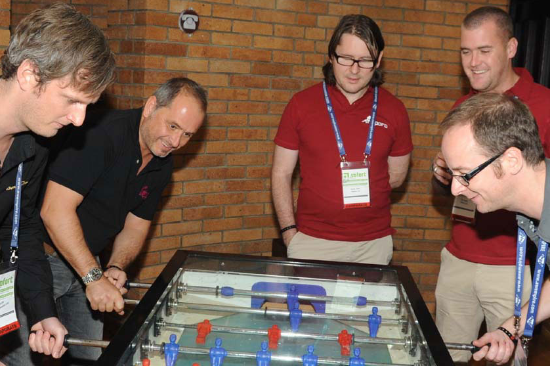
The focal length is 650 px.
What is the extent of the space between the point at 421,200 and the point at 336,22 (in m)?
1.42

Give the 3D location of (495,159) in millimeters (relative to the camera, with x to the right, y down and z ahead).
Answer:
(655, -70, 1919)

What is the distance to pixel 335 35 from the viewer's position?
3252 millimetres

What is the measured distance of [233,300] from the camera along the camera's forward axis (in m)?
2.37

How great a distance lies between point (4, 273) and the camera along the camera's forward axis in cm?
209

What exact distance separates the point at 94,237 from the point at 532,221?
171 cm

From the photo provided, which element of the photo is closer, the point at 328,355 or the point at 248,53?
the point at 328,355

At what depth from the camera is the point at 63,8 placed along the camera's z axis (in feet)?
6.07

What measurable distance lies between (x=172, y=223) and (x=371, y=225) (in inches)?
57.9

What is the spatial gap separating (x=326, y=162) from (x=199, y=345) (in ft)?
4.58

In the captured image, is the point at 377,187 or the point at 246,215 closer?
the point at 377,187

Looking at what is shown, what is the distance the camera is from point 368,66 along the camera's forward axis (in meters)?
3.18

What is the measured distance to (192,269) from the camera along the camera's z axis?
96.1 inches

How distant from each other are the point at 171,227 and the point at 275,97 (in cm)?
113

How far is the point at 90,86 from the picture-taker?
182 cm

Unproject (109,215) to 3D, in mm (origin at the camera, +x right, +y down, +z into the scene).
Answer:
(-696, 138, 2735)

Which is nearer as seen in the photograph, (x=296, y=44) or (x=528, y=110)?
(x=528, y=110)

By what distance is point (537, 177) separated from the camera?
191 centimetres

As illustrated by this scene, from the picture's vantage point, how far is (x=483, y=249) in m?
2.95

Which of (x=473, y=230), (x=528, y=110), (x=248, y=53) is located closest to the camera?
(x=528, y=110)

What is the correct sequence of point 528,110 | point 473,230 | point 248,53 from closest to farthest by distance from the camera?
point 528,110, point 473,230, point 248,53

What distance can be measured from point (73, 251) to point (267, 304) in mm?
776

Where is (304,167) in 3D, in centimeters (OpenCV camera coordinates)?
(15, -8, 328)
